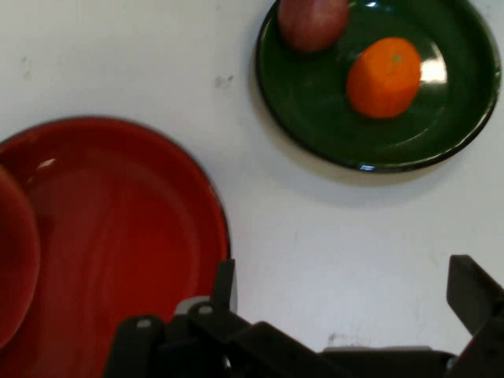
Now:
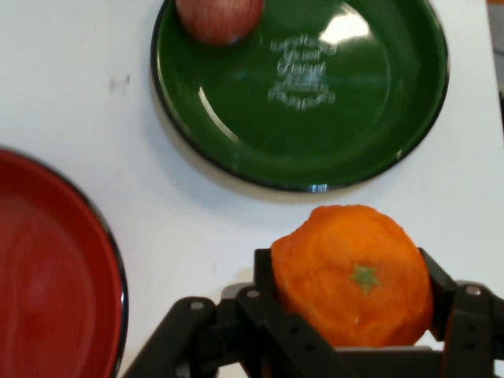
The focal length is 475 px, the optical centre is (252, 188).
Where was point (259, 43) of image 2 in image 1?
[338, 52]
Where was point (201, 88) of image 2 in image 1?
[291, 85]
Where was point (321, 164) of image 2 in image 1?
[390, 149]
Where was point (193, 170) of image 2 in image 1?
[281, 150]
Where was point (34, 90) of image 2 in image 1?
[156, 81]
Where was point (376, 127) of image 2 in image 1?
[437, 122]
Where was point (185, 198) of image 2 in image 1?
[274, 171]
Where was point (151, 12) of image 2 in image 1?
[250, 25]
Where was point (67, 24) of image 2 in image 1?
[183, 31]
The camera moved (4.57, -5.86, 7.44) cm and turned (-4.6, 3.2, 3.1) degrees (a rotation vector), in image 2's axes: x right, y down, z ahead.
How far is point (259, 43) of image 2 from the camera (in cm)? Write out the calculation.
Same point in image 1: (338, 52)
Lens distortion: small
With the camera's turn undone = (338, 52) rotated by (4.6, -3.2, -3.1) degrees = (304, 7)
Parallax in x = 304 − 259 = 45 px
Pixels from centre = 304 − 252 = 52 px
Depth = (focal length × move right − pixels from centre × move ahead) ÷ parallax = (475 × 4.57 − 52 × 7.44) ÷ 45 = (2170.75 − 386.88) ÷ 45 = 1783.87 ÷ 45 = 39.6 cm
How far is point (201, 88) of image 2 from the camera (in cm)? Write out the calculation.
Same point in image 1: (291, 85)
Lens distortion: small
With the camera's turn undone = (291, 85) rotated by (4.6, -3.2, -3.1) degrees = (258, 43)
Parallax in x = 258 − 201 = 57 px
Pixels from centre = 258 − 252 = 6 px
Depth = (focal length × move right − pixels from centre × move ahead) ÷ parallax = (475 × 4.57 − 6 × 7.44) ÷ 57 = (2170.75 − 44.64) ÷ 57 = 2126.11 ÷ 57 = 37.3 cm
